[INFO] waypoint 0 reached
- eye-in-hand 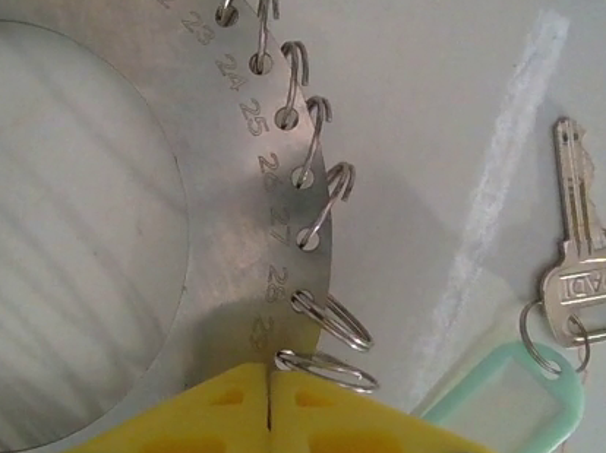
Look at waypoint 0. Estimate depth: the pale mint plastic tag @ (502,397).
Approx. 5.4 inches.

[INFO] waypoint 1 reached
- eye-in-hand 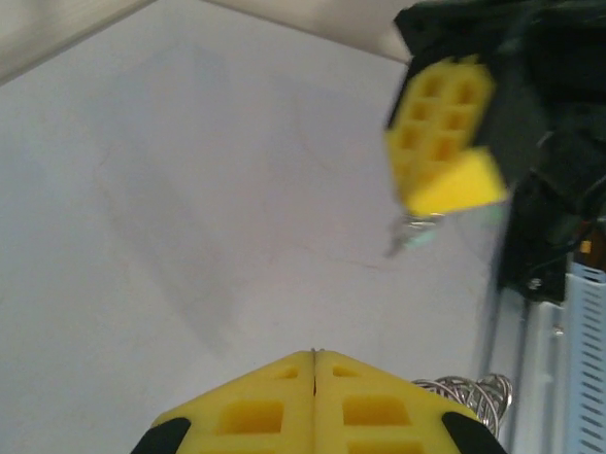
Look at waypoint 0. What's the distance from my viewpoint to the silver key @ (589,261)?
Approx. 5.4 inches.

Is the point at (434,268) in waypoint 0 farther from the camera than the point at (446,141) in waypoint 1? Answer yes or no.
No.

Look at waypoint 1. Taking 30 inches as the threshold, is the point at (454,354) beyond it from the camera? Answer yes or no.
No.

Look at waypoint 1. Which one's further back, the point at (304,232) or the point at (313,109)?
The point at (313,109).

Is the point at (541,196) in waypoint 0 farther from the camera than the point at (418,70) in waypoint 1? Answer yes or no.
No.

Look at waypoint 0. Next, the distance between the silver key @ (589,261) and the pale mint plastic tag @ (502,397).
Approx. 1.5 inches.

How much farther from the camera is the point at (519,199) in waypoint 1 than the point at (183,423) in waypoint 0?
15.7 inches.

